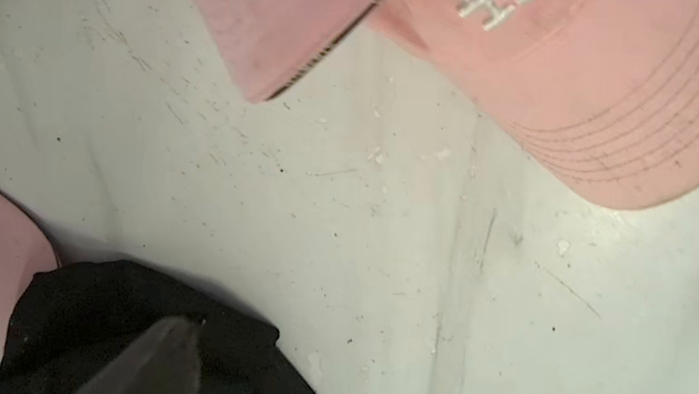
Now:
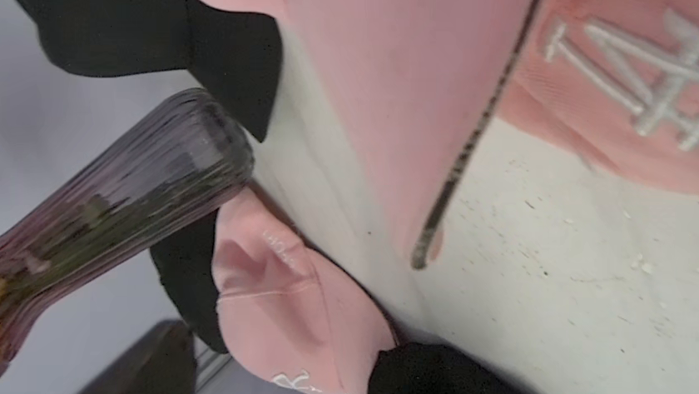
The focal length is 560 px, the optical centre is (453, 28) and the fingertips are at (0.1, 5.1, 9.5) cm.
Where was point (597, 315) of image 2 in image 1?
[320, 205]
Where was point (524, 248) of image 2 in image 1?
[266, 148]
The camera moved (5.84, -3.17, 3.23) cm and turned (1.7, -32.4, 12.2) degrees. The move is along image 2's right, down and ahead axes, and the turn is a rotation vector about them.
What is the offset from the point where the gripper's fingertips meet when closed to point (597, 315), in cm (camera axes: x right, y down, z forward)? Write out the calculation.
In image 1: (320, 205)
Lens distortion: small
Corrected for the turn = (320, 205) rotated by (-1.7, 32.4, -12.2) degrees = (691, 223)
Disparity in x = 691 - 597 = 94 px
Pixels from centre = 691 - 453 = 238 px
Depth = (focal length * move right - pixels from centre * move ahead) / disparity = (560 * 5.84 - 238 * 3.23) / 94 = (3270.4 - 768.74) / 94 = 2501.66 / 94 = 26.6 cm
Right of the camera ~ 6.9 cm
Down from the camera ~ 12.7 cm
From the fingertips = (right, down, depth) - fingertips = (6.9, 12.7, 26.6) - (0.1, 5.1, 9.5) = (6.8, 7.6, 17.1) cm
Between the fingers? no
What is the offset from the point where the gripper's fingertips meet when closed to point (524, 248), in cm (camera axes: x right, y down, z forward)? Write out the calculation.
In image 1: (266, 148)
Lens distortion: small
Corrected for the turn = (266, 148) rotated by (-1.7, 32.4, -12.2) degrees = (621, 167)
Disparity in x = 621 - 524 = 97 px
Pixels from centre = 621 - 453 = 168 px
Depth = (focal length * move right - pixels from centre * move ahead) / disparity = (560 * 5.84 - 168 * 3.23) / 97 = (3270.4 - 542.64) / 97 = 2727.76 / 97 = 28.1 cm
Right of the camera ~ 3.6 cm
Down from the camera ~ 10.3 cm
From the fingertips = (right, down, depth) - fingertips = (3.6, 10.3, 28.1) - (0.1, 5.1, 9.5) = (3.5, 5.2, 18.6) cm
Between the fingers? no
